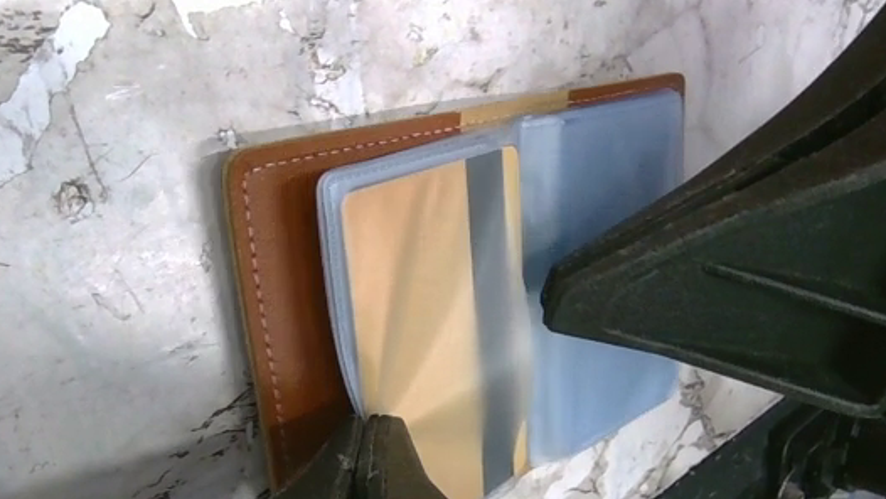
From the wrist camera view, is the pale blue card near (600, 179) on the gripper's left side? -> No.
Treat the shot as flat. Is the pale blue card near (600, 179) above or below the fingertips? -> Above.
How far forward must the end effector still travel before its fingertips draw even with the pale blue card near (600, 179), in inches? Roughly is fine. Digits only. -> 3
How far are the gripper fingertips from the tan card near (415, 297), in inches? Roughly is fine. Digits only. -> 1
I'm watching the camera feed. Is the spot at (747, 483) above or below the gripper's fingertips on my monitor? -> Below.
